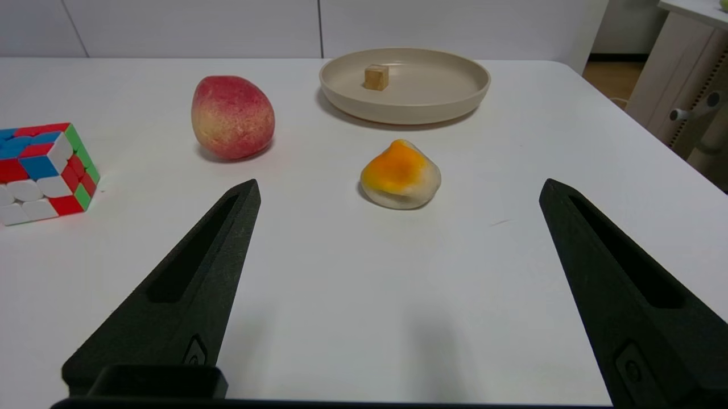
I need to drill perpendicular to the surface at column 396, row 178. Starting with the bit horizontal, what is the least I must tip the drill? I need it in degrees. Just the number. 34
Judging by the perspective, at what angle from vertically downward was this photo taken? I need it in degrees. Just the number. 52
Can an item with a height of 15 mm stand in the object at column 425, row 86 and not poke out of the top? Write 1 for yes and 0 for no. 1
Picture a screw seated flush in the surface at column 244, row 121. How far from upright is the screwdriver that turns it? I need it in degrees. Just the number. 72
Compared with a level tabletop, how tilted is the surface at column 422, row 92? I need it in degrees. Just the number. 1
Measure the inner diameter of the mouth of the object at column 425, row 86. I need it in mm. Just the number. 201
